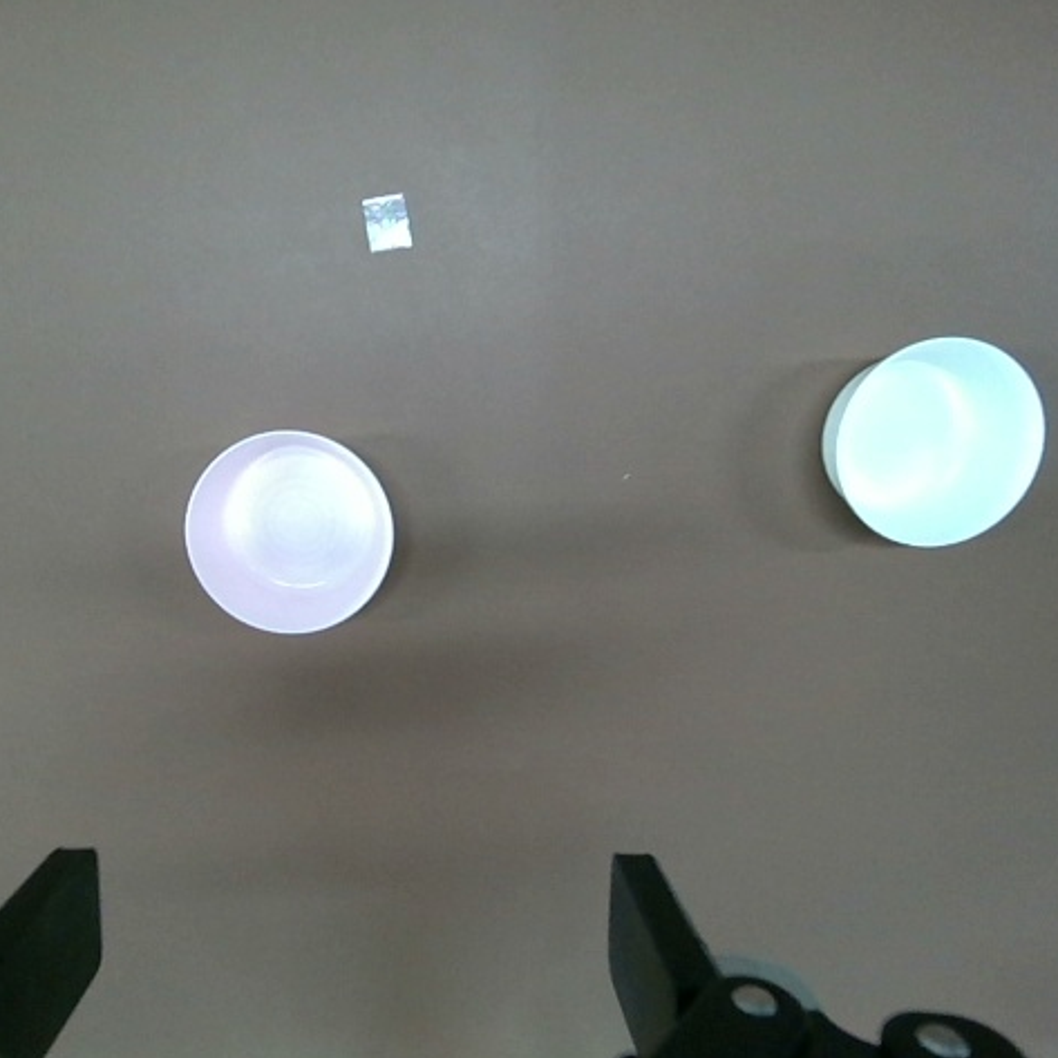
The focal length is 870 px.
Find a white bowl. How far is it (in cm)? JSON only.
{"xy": [289, 515], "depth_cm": 54.0}
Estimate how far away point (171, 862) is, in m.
0.594
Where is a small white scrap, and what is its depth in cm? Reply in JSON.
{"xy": [385, 213], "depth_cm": 50.4}
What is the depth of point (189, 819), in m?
0.587
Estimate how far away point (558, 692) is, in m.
0.568
